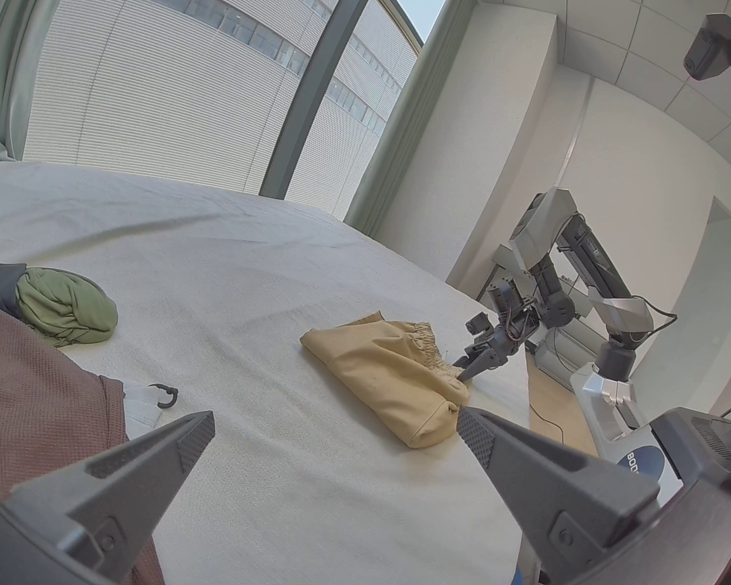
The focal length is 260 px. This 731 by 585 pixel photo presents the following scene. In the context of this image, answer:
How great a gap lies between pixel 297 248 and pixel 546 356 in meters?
2.322

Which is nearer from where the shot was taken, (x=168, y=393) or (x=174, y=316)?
(x=168, y=393)

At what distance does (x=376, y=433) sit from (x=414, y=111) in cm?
227.1

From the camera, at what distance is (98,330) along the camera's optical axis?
7.42 inches

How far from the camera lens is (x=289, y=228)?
0.923 m

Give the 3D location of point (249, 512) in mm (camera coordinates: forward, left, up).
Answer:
(151, 83, -172)

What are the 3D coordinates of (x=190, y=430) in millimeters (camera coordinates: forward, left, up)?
(68, 57, -47)

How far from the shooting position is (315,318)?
1.489 ft

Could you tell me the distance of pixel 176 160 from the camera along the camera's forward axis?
37.19 inches

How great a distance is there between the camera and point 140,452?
0.154 ft

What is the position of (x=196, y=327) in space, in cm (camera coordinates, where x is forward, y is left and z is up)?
(29.1, 21.5, -4.7)

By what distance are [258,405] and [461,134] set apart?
2.427 m

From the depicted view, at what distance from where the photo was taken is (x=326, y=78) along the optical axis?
122.2 cm

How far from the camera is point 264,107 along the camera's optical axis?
45.77 inches

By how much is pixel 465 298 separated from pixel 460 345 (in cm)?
59.8

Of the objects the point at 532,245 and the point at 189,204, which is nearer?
the point at 532,245

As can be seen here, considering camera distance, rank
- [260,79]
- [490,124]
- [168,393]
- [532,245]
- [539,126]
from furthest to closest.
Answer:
1. [539,126]
2. [490,124]
3. [260,79]
4. [532,245]
5. [168,393]

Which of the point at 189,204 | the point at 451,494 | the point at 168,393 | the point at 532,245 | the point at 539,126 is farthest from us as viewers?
the point at 539,126

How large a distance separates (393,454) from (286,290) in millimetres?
342

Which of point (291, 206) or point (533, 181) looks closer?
point (291, 206)

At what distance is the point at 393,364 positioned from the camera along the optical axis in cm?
34.5

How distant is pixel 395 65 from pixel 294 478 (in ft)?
7.869

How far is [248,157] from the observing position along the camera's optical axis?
127.2 centimetres
